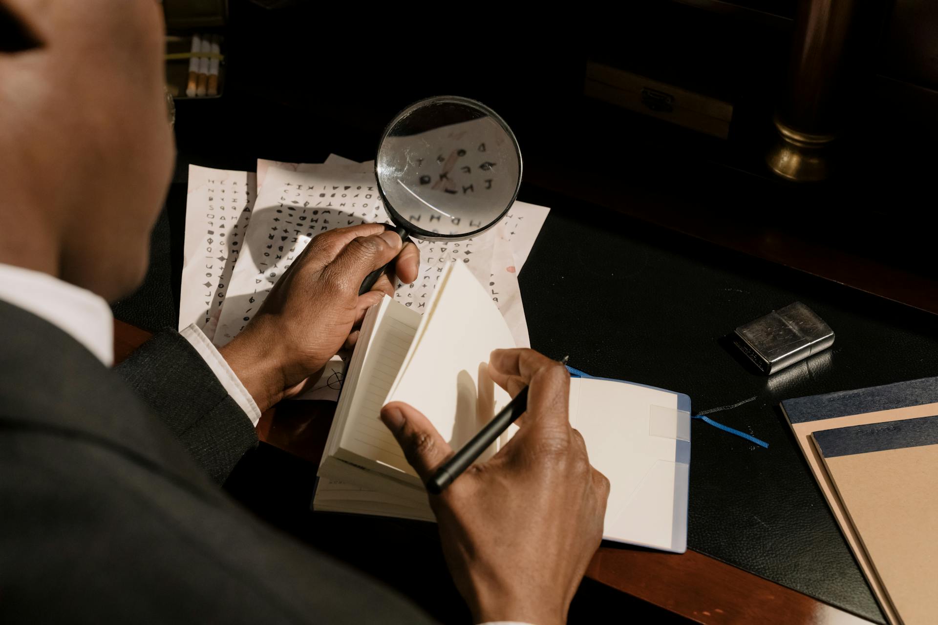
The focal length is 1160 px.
From the viewpoint of this photo, the white shirt cuff at [223, 371] is 89.1 cm away.
In this photo, of the black pen and the magnifying glass, the more distant one is the magnifying glass.
Measured from the camera, the jacket sleeve at [189, 402] is 88.1 cm away.
The vector from the black pen at [479, 442] to the open notebook at [473, 397] has a length of 6.7 cm.
